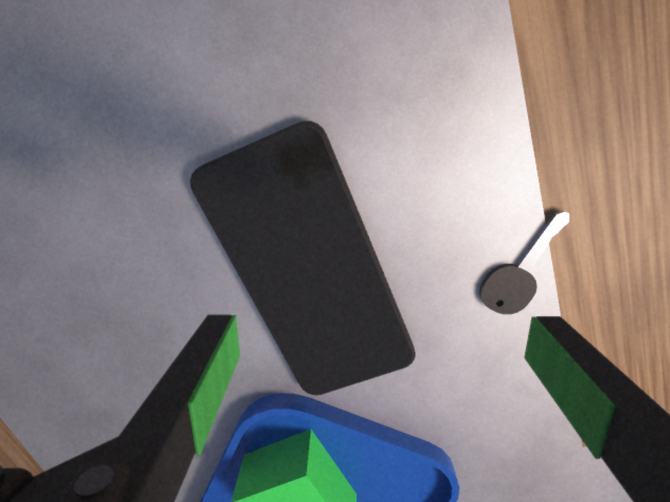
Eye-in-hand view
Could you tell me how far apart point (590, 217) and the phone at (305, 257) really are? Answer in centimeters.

14.1 centimetres

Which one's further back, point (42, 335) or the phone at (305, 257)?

point (42, 335)

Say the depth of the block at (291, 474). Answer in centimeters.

22.4 centimetres

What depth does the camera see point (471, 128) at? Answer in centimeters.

18.4 centimetres

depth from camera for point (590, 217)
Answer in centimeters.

20.0 centimetres

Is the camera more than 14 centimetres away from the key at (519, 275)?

yep

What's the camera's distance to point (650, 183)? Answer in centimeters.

19.3 centimetres

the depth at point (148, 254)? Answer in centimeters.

21.0 centimetres

